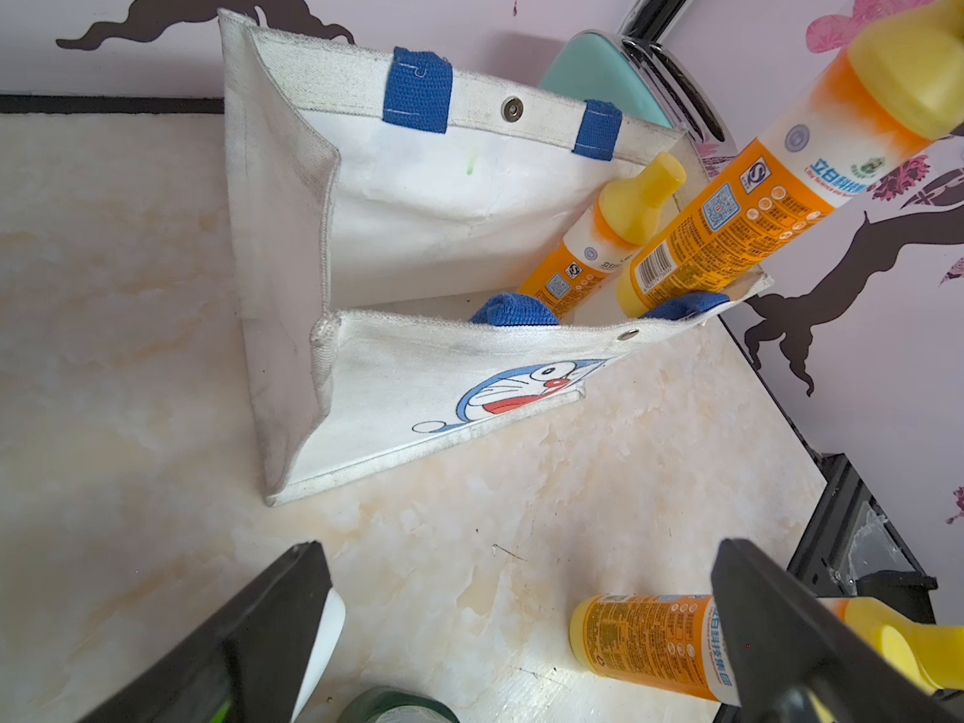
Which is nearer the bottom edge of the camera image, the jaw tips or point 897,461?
the jaw tips
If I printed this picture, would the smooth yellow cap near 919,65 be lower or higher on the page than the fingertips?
higher
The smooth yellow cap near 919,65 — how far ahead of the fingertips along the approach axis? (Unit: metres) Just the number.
0.123
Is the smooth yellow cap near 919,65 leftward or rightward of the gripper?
right
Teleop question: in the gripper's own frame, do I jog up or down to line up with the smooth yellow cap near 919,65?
up
